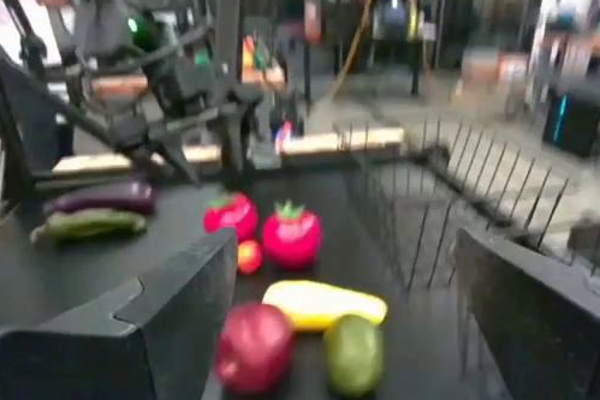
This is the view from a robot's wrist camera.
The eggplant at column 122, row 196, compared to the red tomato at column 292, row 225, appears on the left side in the image.
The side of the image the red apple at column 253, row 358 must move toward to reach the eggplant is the left.
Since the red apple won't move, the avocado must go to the left in the image to meet it.
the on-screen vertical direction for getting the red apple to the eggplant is up
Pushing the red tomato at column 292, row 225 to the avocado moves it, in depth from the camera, closer
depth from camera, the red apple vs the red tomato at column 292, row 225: closer
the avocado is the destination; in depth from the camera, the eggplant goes closer
